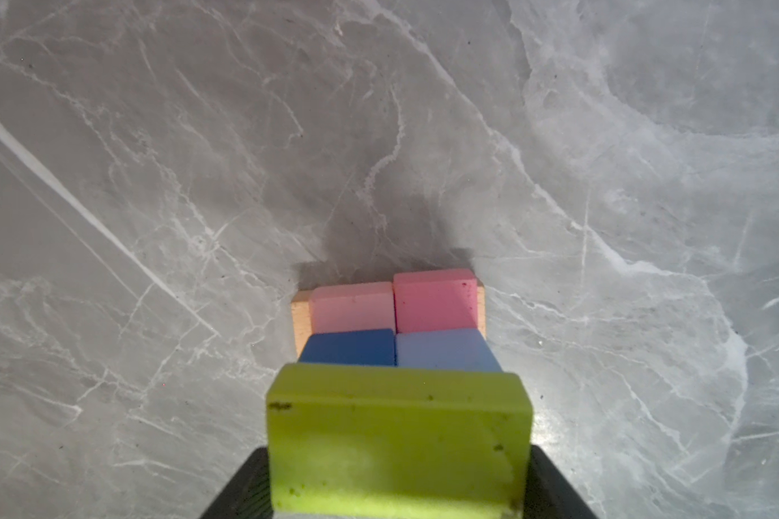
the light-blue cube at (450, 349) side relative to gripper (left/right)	right
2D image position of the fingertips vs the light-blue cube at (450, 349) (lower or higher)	lower
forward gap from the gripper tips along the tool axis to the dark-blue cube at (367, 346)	3.5 centimeters
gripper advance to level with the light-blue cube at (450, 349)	3.3 centimeters
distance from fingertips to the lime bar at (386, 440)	1.4 centimeters
